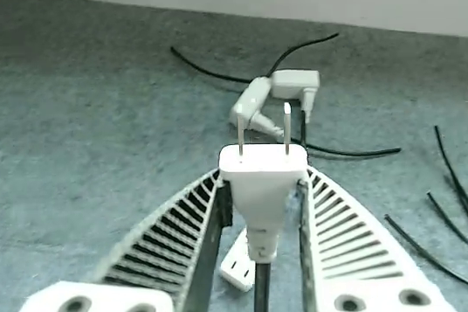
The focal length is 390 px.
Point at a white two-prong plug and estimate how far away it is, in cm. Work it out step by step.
Location: (261, 172)
Edges: (232, 198), (307, 172)
Span in pixels = sqrt((307 - 232)^2 + (198 - 172)^2) = 79 px
Real span ≈ 2.5 cm
Depth = focal length * real span / span in pixels = 390 * 2.5 / 79 = 12.3 cm
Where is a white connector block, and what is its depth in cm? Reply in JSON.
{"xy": [237, 266], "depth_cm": 32.6}
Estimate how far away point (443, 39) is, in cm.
52.0
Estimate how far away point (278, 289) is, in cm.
32.4
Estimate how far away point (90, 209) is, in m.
0.345
